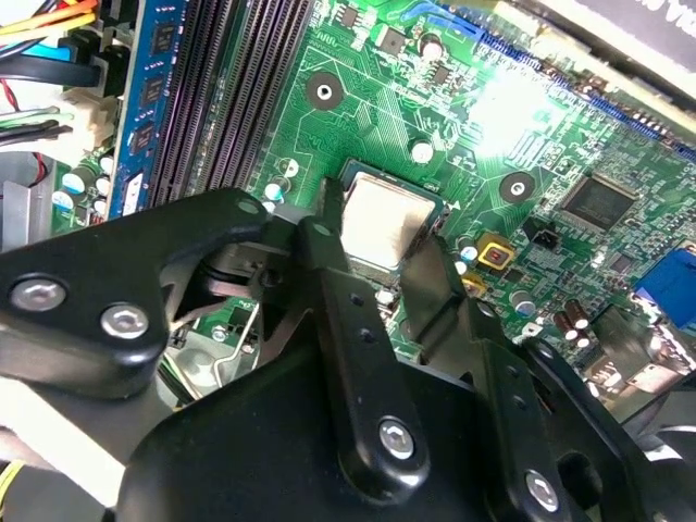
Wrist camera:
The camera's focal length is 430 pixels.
In the real scene, the surface at (569,30) and the cpu at (381,218) are separated by 9.3 cm, point to point.
Of the surface at (116,169) and the surface at (569,30), the camera is closer to the surface at (569,30).
The surface at (404,495) lies at a distance from the surface at (116,169) of about 11.2 cm.
Of the two, the surface at (376,328) and the cpu at (381,218), the one nearest the camera is the surface at (376,328).
The depth of the surface at (404,495) is 6.1 cm.
The Euclidean distance from the surface at (326,360) to the surface at (376,328) measures 1.3 cm.
The image puts the surface at (36,385) at a depth of 6.1 cm.
